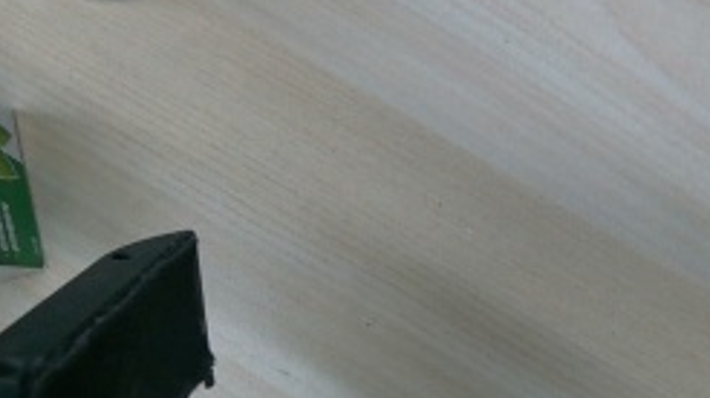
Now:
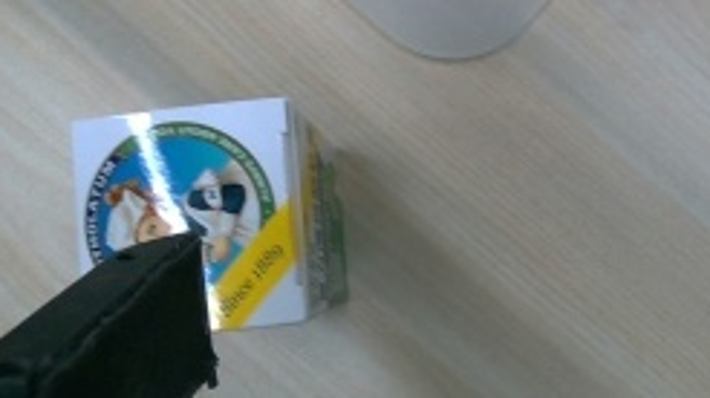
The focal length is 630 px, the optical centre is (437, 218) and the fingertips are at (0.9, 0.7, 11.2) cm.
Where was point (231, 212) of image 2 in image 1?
out of view
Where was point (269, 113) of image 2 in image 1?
out of view
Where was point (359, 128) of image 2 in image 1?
[35, 84]
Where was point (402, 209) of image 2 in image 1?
[92, 160]
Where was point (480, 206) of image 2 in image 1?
[177, 143]
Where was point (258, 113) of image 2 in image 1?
out of view
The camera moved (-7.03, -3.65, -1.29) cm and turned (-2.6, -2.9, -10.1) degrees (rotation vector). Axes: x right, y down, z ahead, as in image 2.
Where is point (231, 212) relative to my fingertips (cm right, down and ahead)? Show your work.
Same point in image 1: out of view, so can't triangulate
Estimated depth ≈ 12.2 cm
Right of the camera = (x - centre x) × depth / focal length = (231 - 437) × 12.2 / 630 = -4.0 cm
Down from the camera = (y - centre y) × depth / focal length = (212 - 218) × 12.2 / 630 = -0.1 cm
From the fingertips = (right, down, depth) - fingertips = (-4.0, -0.1, 12.2) - (0.9, 0.7, 11.2) = (-4.9, -0.8, 1.0) cm
Between the fingers? maybe
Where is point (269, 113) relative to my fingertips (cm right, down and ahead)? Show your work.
Same point in image 1: out of view, so can't triangulate
Estimated depth ≈ 12.4 cm
Right of the camera = (x - centre x) × depth / focal length = (269 - 437) × 12.4 / 630 = -3.3 cm
Down from the camera = (y - centre y) × depth / focal length = (113 - 218) × 12.4 / 630 = -2.1 cm
From the fingertips = (right, down, depth) - fingertips = (-3.3, -2.1, 12.4) - (0.9, 0.7, 11.2) = (-4.2, -2.8, 1.2) cm
Between the fingers? no
